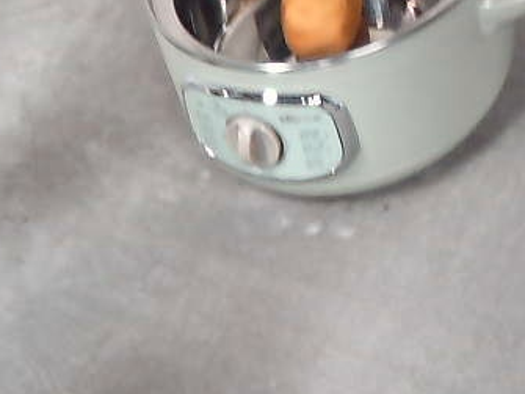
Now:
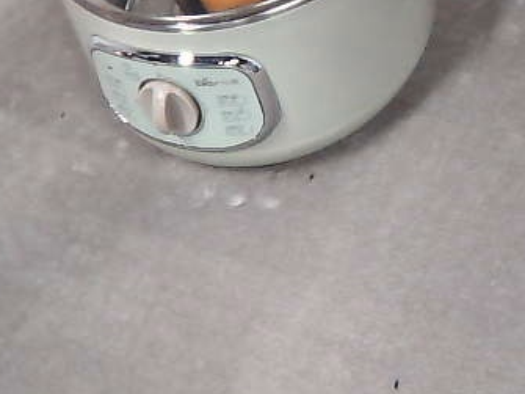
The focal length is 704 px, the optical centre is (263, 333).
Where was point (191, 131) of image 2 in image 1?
[273, 163]
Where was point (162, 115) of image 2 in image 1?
[246, 148]
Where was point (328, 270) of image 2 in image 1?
[400, 299]
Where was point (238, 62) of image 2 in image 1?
[321, 100]
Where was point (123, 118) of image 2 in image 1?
[209, 151]
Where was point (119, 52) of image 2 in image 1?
[209, 90]
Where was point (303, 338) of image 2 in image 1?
[374, 363]
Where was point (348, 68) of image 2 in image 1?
[427, 105]
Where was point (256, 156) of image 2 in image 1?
[332, 187]
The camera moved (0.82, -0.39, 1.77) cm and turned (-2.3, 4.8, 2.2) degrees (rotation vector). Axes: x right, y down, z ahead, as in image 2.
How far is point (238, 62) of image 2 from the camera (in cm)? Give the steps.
Match in image 1: (321, 100)
Lens distortion: small
With the camera's turn undone = (321, 100) rotated by (2.3, -4.8, -2.2) degrees = (253, 68)
Shift in x = 253 - 238 = 15 px
Pixels from centre = 253 - 263 = -10 px
Depth = (focal length * move right - pixels from centre * move ahead) / shift = (704 * 0.82 - (-10) * 1.77) / 15 = (577.28 - (-17.7)) / 15 = 594.98 / 15 = 39.7 cm
